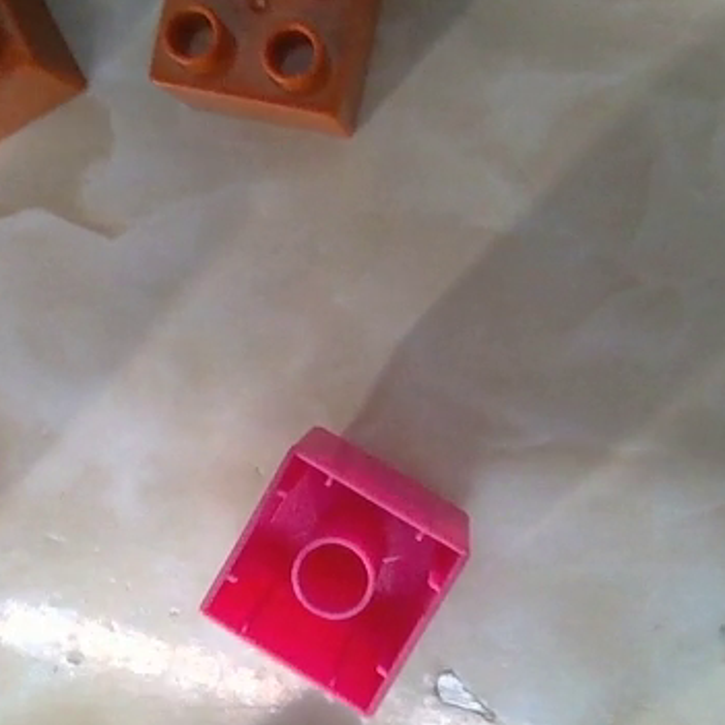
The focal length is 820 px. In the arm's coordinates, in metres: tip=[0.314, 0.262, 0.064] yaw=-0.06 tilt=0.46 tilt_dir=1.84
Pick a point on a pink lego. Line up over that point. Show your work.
Pink lego: pixel (335, 571)
Where the gripper would land: (397, 528)
Error right in the image ≈ -0.010 m
Error up in the image ≈ -0.007 m
Image right, in the arm's axes = (cos(yaw), sin(yaw)) = (cos(-0.06), sin(-0.06)) = (0.998, -0.060)
Image up, in the arm's axes = (-sin(yaw), cos(yaw)) = (0.060, 0.998)
Move = error right · image right + error up · image up = -0.010 · (0.998, -0.060) + (-0.007) · (0.060, 0.998) = (-0.010, -0.006) m
Target = tip + move = (0.314, 0.262) + (-0.010, -0.006) = (0.304, 0.256) m
Length of the move = √((-0.010)² + (-0.006)²) = 0.012 m
Lined up to begin with (within 0.02 m)? 0.012 < 0.02, so yes
